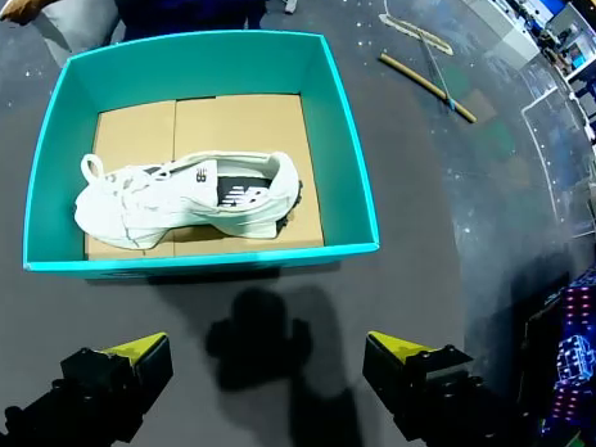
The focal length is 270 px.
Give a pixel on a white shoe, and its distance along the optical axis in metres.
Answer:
(186, 195), 0.252 metres

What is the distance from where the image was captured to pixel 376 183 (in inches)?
17.51

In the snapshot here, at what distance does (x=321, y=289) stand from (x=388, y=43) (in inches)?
87.25

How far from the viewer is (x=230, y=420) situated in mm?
300

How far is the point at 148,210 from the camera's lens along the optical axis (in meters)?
0.253

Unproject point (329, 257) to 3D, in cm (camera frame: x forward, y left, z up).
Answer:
(27.0, -3.2, -3.4)

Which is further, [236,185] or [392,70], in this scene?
[392,70]

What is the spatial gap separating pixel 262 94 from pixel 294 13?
1744 mm

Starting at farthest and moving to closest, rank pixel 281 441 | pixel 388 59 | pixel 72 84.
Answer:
pixel 388 59 → pixel 281 441 → pixel 72 84

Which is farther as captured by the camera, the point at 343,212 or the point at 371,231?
the point at 343,212

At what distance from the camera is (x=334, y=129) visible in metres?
0.321

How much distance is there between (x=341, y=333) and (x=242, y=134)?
0.332m

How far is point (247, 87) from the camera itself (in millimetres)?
401

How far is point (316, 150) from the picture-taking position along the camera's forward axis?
387 mm

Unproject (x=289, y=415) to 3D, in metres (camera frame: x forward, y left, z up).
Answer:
(0.321, 0.004, -0.274)

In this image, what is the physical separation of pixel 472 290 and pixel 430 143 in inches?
52.51

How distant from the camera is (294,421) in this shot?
0.320m

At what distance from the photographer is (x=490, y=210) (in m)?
1.615
